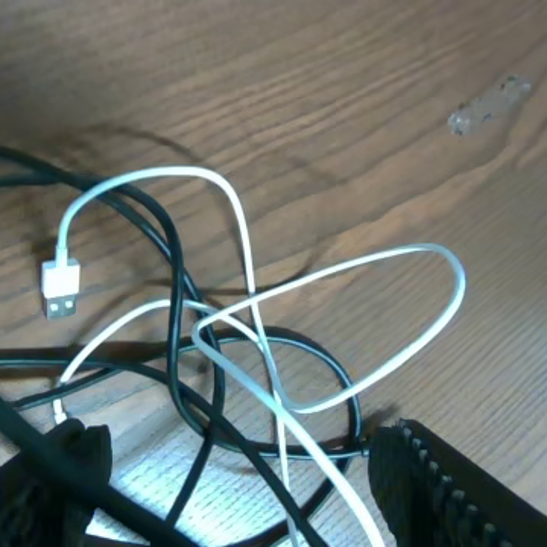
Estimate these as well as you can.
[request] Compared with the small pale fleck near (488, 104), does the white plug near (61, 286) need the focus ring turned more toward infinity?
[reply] no
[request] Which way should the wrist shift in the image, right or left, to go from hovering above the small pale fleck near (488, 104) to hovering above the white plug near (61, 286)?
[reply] left
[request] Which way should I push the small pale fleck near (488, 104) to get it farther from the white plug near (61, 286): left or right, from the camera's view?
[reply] right
